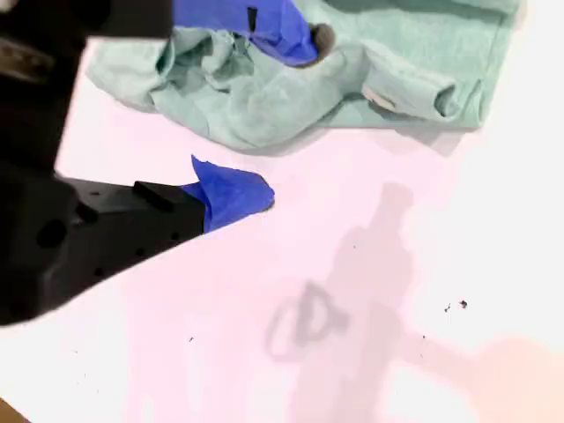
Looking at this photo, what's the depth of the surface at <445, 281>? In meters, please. The range from the camera to the surface at <445, 281> is 0.159 m.
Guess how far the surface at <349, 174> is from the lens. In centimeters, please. The surface at <349, 174> has a depth from the camera of 18.4 cm.
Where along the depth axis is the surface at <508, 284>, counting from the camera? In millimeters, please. Looking through the camera, the surface at <508, 284> is about 143 mm away.
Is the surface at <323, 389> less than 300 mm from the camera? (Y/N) Y
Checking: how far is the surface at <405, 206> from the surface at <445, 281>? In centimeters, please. In the real scene, the surface at <405, 206> and the surface at <445, 281> are separated by 3.9 cm, point to point.
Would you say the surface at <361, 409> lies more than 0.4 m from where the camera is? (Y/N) N
